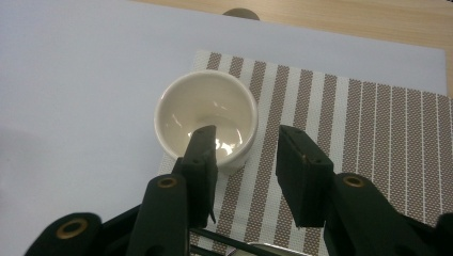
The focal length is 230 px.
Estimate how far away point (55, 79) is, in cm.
23.4
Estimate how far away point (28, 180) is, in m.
0.202
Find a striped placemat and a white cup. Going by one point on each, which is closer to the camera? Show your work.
Striped placemat: pixel (378, 125), depth ~ 20.2 cm
White cup: pixel (206, 98), depth ~ 16.5 cm
Compare the depths: 16.5 < 20.2
Answer: white cup
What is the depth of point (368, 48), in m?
0.227
